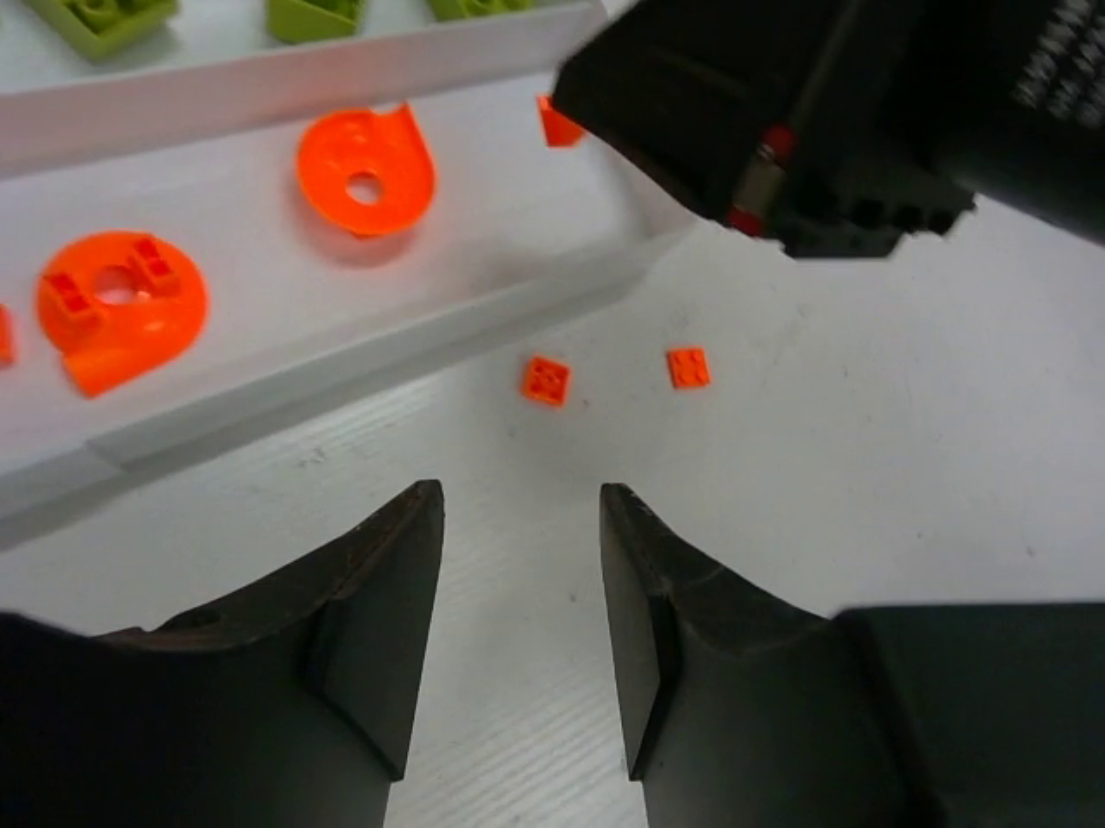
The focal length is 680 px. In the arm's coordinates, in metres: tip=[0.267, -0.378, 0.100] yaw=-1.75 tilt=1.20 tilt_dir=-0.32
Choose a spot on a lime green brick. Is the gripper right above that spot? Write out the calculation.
Lime green brick: at (87, 30)
Going straight down, the gripper lands at: (450, 542)
Gap right in the image ~ -0.126 m
Gap up in the image ~ 0.151 m
Image right, in the arm's axes = (cos(yaw), sin(yaw)) = (cos(-1.75), sin(-1.75)) = (-0.178, -0.984)
Image up, in the arm's axes = (-sin(yaw), cos(yaw)) = (0.984, -0.178)
Move = gap right * image right + gap up * image up = -0.126 * (-0.178, -0.984) + 0.151 * (0.984, -0.178) = (0.171, 0.097) m
Target = tip + move = (0.267, -0.378) + (0.171, 0.097) = (0.438, -0.281) m
Length of the move = sqrt(0.171**2 + 0.097**2) = 0.197 m
Lined up (within 0.02 m)? 0.197 >= 0.02, so no
